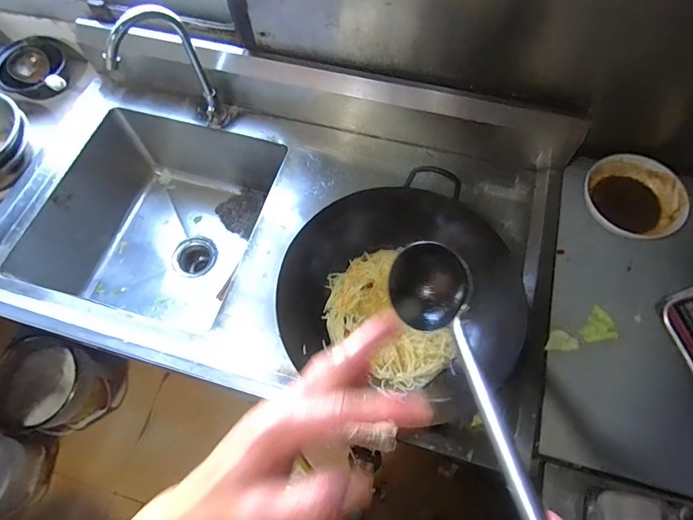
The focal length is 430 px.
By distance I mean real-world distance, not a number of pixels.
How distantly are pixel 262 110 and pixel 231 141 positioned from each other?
24.6cm

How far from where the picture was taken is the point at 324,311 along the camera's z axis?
0.751 meters

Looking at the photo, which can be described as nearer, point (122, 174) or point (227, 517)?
point (227, 517)

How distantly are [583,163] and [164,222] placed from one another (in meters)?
1.074

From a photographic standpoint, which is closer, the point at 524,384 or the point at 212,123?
the point at 524,384

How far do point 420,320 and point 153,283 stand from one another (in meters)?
0.915

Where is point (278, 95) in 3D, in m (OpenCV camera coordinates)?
(-0.160, -0.387, 1.003)

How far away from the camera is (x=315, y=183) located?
919mm

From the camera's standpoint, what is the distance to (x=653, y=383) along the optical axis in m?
0.729

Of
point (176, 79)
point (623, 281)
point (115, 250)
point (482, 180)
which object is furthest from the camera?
point (115, 250)

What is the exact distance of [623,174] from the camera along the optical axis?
87.5 cm

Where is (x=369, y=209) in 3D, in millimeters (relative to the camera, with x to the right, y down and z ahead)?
(40, -86, 729)

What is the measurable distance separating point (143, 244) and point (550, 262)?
1037mm

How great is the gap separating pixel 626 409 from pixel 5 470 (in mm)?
1743

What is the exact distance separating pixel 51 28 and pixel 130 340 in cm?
80.8

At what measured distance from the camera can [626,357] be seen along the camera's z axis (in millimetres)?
745

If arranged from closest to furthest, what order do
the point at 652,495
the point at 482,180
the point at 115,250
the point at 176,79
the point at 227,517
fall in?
the point at 227,517 → the point at 652,495 → the point at 482,180 → the point at 176,79 → the point at 115,250

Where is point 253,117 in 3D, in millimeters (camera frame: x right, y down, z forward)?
(-220, -337, 1007)

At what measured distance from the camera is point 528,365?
0.736 metres

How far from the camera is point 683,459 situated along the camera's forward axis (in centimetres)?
68.3

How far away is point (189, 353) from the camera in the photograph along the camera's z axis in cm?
129.1

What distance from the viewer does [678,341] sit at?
0.716 m

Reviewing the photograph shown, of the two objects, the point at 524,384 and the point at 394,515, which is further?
the point at 394,515
